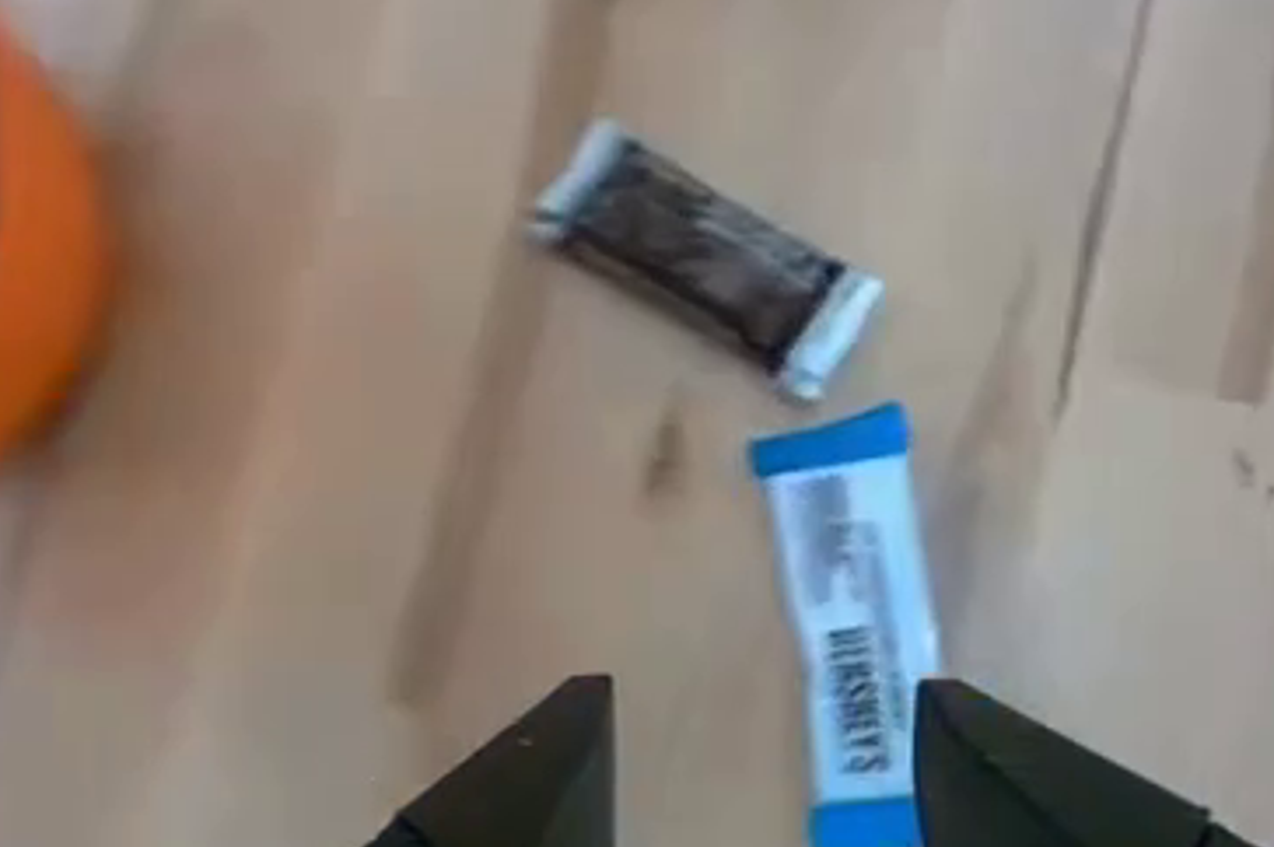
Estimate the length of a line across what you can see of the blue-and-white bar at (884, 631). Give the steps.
Real span ≈ 2.9 cm
Endpoints: (799, 645), (934, 623)
Span in the image = sqrt((934 - 799)^2 + (645 - 623)^2) = 137 px
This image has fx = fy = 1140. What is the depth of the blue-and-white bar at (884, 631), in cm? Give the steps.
Distance from the camera = focal length * real span / span in the image = 1140 * 2.9 / 137 = 24.1 cm
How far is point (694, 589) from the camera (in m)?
0.255
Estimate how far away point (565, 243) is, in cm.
25.8
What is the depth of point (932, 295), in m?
0.259
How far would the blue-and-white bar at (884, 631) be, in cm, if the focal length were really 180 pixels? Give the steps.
Distance from the camera = focal length * real span / span in the image = 180 * 2.9 / 137 = 3.8 cm
